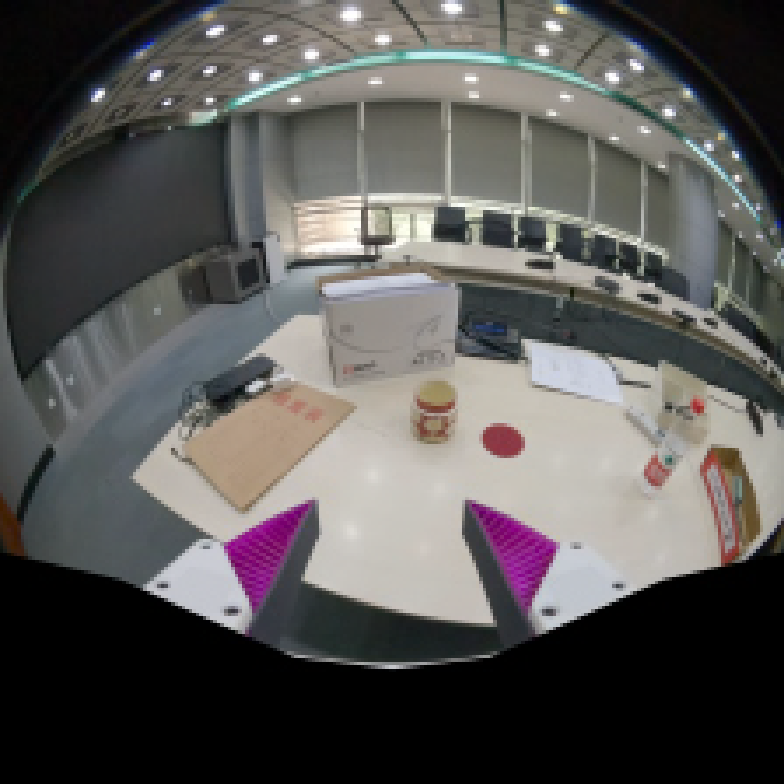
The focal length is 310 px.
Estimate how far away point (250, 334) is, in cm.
268.8
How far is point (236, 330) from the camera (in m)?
2.78
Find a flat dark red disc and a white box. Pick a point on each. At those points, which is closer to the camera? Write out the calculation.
Flat dark red disc: at (502, 442), depth ≈ 58.3 cm
White box: at (390, 323), depth ≈ 67.6 cm
Compare the depths: 58.3 < 67.6
Closer to the camera: flat dark red disc
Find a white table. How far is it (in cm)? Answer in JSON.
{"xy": [369, 491], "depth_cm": 50.0}
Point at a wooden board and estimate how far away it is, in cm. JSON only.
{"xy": [267, 442], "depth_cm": 58.1}
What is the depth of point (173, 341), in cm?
272.6
